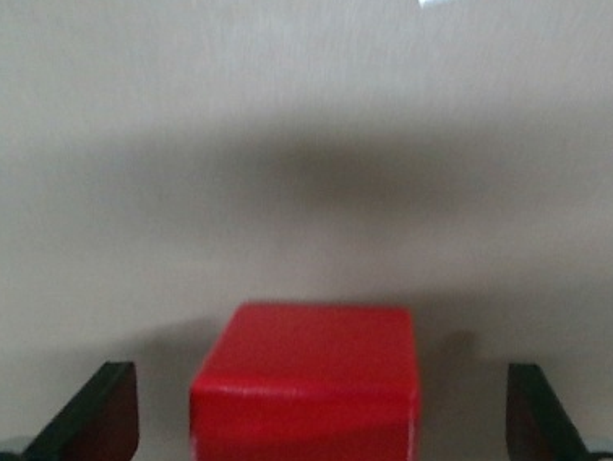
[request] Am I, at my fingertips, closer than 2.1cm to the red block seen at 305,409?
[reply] No
